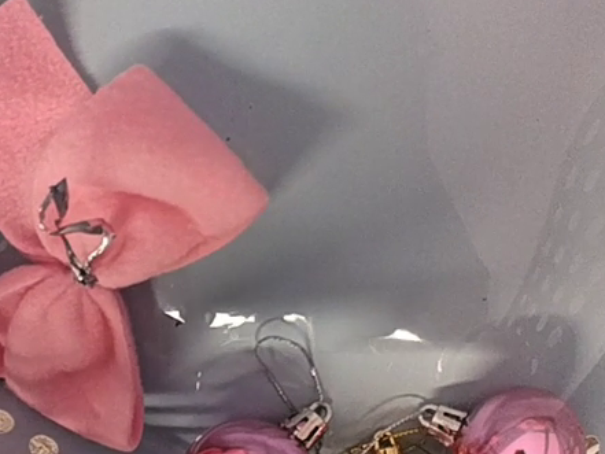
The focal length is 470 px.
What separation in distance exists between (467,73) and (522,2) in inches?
0.92

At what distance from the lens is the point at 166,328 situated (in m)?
0.119

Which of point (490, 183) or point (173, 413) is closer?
point (490, 183)

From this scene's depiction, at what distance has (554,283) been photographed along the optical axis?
11.3cm

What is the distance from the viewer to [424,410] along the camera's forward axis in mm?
125

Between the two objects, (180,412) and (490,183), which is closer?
(490,183)

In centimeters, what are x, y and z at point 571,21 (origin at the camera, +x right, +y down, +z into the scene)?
(6.6, -5.0, 9.5)

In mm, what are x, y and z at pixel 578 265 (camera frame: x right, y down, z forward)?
(74, 9, 112)

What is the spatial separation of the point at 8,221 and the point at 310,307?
80mm

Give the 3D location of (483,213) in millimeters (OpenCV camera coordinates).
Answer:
(44, -4, 108)

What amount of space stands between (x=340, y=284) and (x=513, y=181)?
4.9cm

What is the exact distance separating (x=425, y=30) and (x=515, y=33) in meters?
0.022

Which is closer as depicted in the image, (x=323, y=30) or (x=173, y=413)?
(x=323, y=30)

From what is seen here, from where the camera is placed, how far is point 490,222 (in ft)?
0.356

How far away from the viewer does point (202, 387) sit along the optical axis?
0.407 ft

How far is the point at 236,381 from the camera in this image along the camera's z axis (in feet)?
0.405

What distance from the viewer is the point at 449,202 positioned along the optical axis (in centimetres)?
10.7

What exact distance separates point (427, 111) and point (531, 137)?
0.090 ft

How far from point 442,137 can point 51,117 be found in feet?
0.300

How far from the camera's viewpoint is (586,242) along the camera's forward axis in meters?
0.110

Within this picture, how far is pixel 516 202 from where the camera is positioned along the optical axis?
0.351 ft
